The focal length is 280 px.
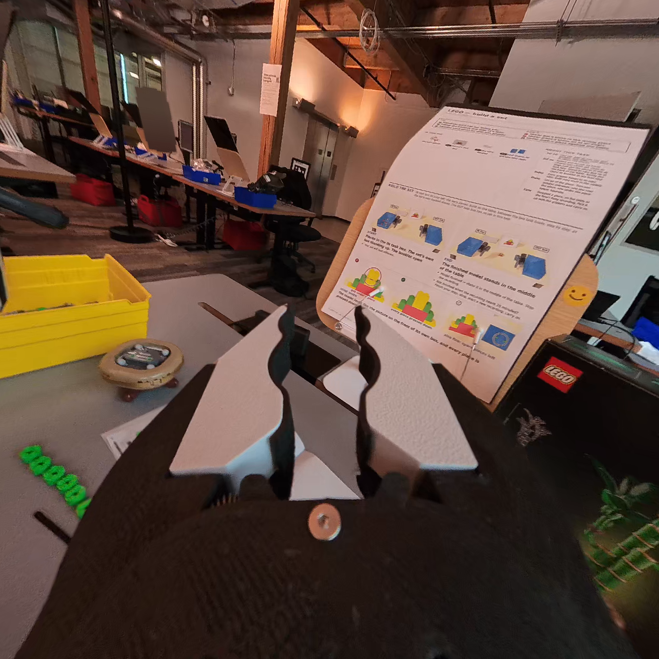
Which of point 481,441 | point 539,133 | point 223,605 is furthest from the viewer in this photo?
point 539,133

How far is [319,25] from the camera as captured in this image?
13.658 ft

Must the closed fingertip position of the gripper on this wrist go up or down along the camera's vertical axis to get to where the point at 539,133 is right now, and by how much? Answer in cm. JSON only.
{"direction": "up", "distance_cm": 26.5}

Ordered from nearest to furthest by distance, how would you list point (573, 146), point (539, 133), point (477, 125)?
1. point (573, 146)
2. point (539, 133)
3. point (477, 125)

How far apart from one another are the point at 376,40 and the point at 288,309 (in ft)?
17.367

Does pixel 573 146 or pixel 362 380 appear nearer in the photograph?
pixel 573 146

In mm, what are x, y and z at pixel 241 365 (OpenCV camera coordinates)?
(-30, 12, 93)

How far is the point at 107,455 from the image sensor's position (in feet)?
1.082

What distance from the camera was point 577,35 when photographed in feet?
9.506

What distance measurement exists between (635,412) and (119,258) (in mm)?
3158

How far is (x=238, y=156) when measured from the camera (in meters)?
2.180

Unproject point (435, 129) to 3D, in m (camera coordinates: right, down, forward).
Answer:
(0.171, -0.324, 0.448)

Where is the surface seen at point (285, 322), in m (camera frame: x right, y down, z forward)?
(-0.019, -0.003, 0.119)

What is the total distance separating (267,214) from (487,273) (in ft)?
7.608

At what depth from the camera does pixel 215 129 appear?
2.142m

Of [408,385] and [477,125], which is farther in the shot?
[477,125]

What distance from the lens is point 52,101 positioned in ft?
15.038

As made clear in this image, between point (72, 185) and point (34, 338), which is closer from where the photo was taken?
point (34, 338)

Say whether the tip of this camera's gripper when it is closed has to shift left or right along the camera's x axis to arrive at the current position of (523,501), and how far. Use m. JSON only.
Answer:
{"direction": "right", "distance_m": 0.041}

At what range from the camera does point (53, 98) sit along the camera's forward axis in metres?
4.611

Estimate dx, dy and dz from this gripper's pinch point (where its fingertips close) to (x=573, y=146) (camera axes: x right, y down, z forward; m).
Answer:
(0.325, -0.230, 0.213)

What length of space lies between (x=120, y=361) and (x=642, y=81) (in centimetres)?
484.1

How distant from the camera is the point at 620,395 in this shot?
0.737 ft

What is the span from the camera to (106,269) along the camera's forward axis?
57.6cm

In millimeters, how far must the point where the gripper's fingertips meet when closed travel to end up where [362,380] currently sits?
437

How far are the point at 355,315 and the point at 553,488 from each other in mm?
290

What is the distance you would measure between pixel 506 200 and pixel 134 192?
4807 millimetres
